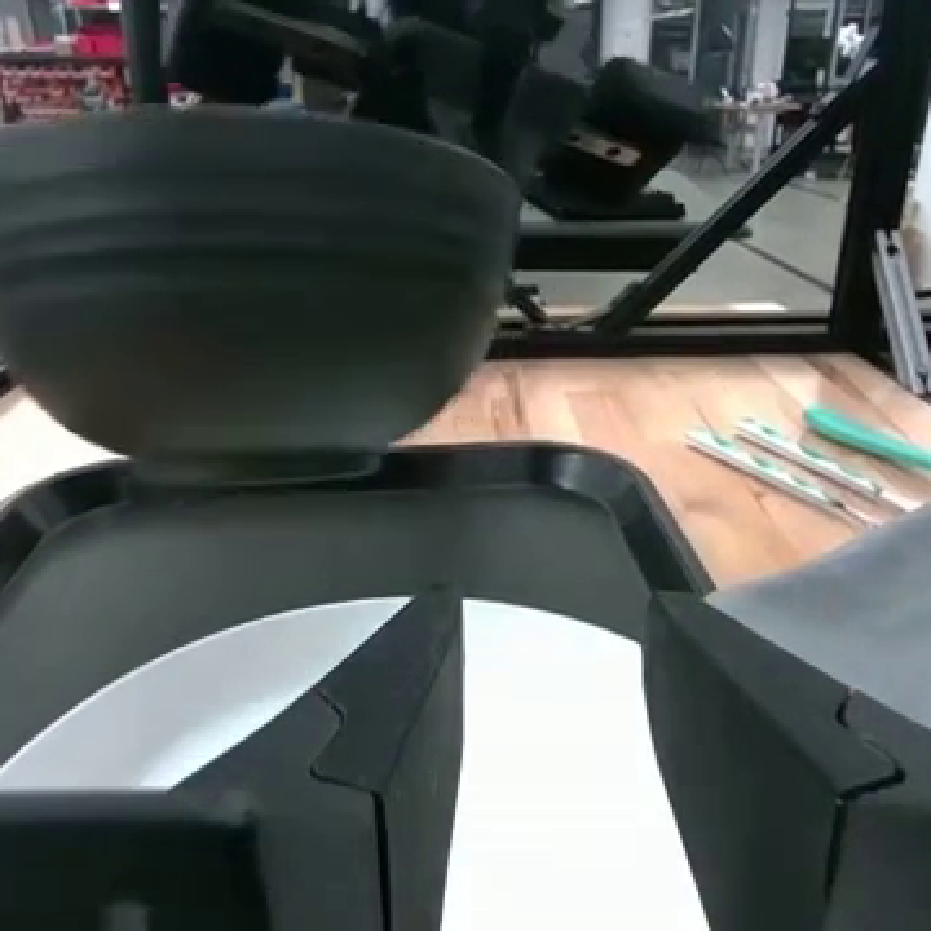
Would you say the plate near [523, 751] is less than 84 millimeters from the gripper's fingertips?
Nope.

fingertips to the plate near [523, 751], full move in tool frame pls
Right: 6 millimeters, then down: 141 millimeters, then forward: 152 millimeters.

